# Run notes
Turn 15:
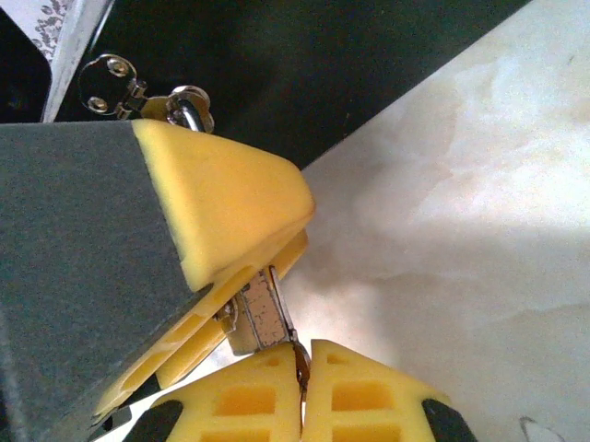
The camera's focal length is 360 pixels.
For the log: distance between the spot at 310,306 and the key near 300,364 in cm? 5.4 centimetres
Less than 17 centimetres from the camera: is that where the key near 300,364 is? yes
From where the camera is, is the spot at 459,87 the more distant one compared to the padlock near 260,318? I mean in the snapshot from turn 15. yes
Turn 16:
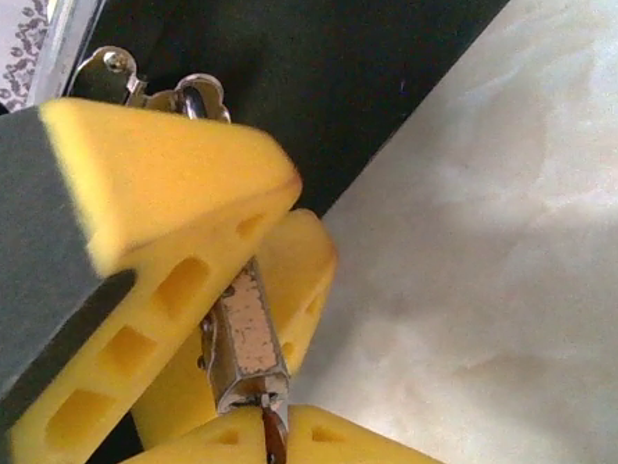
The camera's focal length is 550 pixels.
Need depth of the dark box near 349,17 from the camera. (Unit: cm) 12.6 centimetres
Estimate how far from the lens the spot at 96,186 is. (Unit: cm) 7.1 centimetres
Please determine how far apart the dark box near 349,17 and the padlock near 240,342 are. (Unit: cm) 8.1 centimetres
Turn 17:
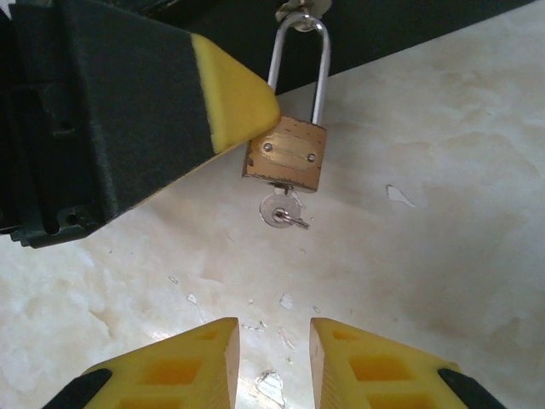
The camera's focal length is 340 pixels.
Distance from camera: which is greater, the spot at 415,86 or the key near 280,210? the spot at 415,86
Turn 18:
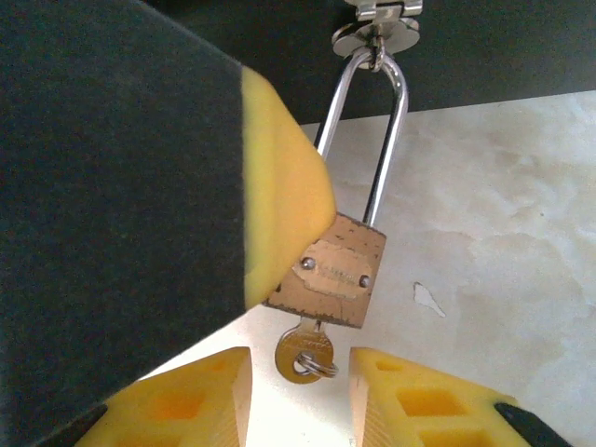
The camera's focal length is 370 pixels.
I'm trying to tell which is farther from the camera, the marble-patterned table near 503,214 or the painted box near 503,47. the marble-patterned table
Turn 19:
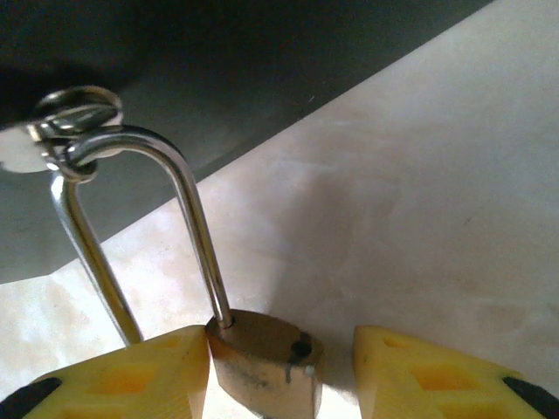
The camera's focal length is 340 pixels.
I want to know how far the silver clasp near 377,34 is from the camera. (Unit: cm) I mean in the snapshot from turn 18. 9.4 centimetres
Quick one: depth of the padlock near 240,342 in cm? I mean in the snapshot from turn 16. 8.6 centimetres
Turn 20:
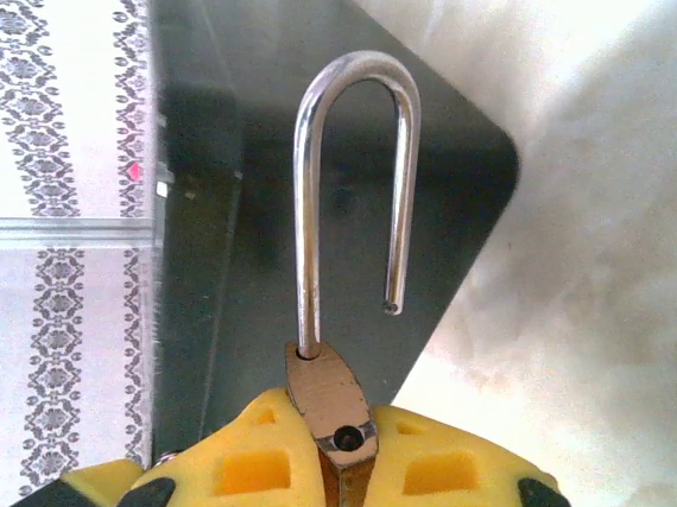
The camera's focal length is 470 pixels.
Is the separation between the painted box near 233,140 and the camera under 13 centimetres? yes
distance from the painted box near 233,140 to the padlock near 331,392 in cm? 5.0 centimetres
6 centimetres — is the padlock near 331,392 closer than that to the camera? no
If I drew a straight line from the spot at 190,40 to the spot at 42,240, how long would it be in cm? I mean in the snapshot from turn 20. 81.3 centimetres
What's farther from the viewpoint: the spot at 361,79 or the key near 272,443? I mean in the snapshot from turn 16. the spot at 361,79
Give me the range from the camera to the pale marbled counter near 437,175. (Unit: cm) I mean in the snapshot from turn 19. 8.4 centimetres
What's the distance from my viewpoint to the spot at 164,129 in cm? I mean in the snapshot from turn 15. 6.7 centimetres
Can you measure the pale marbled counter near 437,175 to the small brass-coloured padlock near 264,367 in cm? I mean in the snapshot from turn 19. 6.3 centimetres
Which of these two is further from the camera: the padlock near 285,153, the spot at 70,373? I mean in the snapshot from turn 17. the spot at 70,373
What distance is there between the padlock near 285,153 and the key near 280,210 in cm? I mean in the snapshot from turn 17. 2.2 centimetres
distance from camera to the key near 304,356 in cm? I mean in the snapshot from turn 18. 9.1 centimetres
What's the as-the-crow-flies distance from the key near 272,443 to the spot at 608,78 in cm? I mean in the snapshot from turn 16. 9.2 centimetres
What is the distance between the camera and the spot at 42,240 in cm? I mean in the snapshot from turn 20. 76.6 centimetres
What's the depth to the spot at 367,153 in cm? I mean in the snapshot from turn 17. 17.7 centimetres
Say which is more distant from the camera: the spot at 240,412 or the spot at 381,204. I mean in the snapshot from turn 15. the spot at 381,204
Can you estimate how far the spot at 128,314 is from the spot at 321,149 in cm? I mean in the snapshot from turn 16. 9.5 centimetres
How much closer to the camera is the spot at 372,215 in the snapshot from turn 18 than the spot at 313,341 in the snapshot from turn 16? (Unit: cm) 6.8 centimetres
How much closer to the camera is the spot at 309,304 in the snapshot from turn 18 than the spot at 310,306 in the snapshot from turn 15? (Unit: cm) 4.7 centimetres
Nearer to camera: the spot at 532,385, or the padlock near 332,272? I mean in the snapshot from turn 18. the padlock near 332,272
